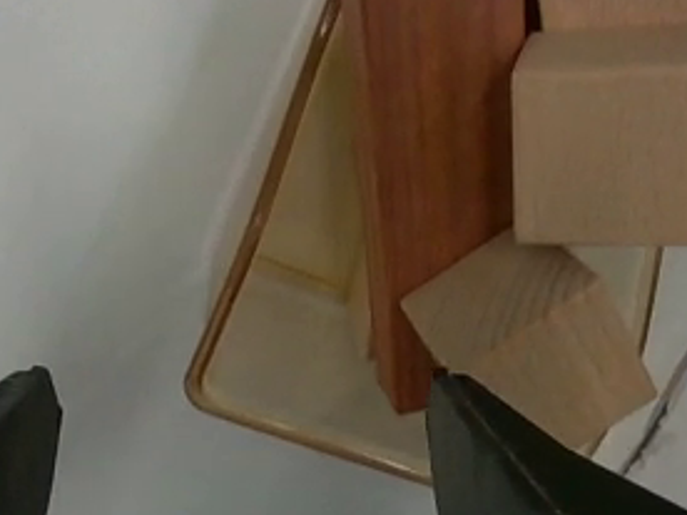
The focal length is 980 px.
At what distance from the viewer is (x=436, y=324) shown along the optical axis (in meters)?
0.172

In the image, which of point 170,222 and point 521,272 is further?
point 170,222

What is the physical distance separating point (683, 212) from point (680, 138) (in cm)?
1.2

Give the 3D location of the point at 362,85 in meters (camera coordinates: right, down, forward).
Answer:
(0.003, -0.029, 0.169)

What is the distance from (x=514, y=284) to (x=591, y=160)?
0.085ft

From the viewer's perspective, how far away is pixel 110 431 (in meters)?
0.251

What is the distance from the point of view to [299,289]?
9.32 inches

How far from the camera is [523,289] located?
0.166 meters

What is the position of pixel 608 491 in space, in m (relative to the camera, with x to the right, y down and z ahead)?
(0.026, 0.023, 0.096)

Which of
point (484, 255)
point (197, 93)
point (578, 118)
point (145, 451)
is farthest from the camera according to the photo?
point (145, 451)

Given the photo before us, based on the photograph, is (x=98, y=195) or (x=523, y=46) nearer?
(x=523, y=46)

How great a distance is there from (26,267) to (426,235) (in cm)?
10.8

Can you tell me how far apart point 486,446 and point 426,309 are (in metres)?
0.066

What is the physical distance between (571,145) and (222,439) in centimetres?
13.8

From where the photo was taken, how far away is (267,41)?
220mm

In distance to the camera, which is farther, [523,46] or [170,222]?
[170,222]

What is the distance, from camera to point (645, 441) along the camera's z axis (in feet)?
0.857

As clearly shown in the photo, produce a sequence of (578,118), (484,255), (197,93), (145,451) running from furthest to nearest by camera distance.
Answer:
(145,451)
(197,93)
(484,255)
(578,118)

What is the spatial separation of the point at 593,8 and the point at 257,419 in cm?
9.4

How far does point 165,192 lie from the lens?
0.754 feet

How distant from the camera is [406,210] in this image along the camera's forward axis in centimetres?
17.5

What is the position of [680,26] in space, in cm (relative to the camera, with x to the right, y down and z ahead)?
(5.5, -3.8, 16.5)

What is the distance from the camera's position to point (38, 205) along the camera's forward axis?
22.8 cm
